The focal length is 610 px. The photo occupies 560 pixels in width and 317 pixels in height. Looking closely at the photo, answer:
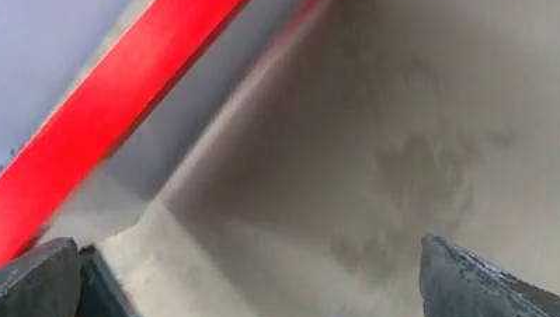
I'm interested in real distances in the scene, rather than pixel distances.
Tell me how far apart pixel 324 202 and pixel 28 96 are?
0.510 metres

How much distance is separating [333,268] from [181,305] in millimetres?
165

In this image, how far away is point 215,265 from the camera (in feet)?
1.889

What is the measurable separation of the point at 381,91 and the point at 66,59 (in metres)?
0.497

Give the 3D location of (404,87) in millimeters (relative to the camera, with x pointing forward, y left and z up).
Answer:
(533, -107, 62)

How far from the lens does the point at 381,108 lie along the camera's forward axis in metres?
0.538

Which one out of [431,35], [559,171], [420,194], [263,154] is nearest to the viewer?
[559,171]

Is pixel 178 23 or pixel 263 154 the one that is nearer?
pixel 178 23

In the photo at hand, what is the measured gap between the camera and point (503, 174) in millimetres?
456

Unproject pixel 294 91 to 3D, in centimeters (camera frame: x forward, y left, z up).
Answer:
(60.2, -1.3, 6.6)

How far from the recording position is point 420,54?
537mm

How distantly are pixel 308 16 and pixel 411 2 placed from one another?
11.5 cm

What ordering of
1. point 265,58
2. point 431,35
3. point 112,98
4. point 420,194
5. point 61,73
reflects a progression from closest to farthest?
point 112,98 < point 420,194 < point 431,35 < point 265,58 < point 61,73

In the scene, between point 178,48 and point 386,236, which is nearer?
point 178,48

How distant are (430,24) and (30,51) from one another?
0.540 meters

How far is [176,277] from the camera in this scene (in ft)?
1.961

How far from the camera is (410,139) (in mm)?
509

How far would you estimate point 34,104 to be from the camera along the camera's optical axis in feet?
2.782

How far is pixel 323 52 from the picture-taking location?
601 millimetres

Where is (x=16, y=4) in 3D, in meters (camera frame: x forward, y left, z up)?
(0.765, 0.341, 0.198)

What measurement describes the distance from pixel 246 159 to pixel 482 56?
0.238 metres

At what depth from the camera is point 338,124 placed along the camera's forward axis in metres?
0.557

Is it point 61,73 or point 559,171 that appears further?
point 61,73
